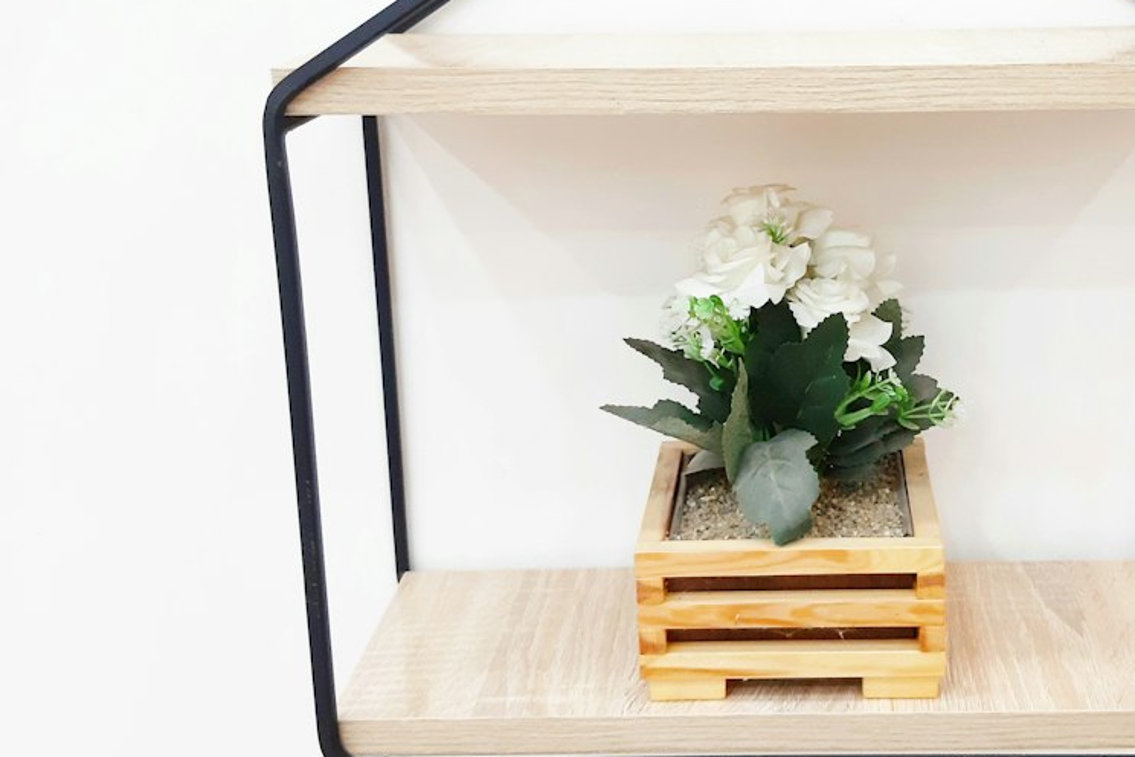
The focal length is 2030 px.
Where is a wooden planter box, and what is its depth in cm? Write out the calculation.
Position in the image: (790, 600)
Opposite edges: (636, 600), (942, 605)
Size in the image = sqrt((942 - 636)**2 + (605 - 600)**2) = 306 px
True size ~ 12.2 cm
Distance from the camera = focal length * true size / size in the image = 2030 * 12.2 / 306 = 80.9 cm
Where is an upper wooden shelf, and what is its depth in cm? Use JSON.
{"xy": [800, 75], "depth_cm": 75.9}
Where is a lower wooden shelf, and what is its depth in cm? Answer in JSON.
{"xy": [989, 696], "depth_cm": 82.3}
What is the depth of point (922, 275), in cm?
92.6
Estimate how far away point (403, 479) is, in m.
0.948
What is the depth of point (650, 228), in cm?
92.2
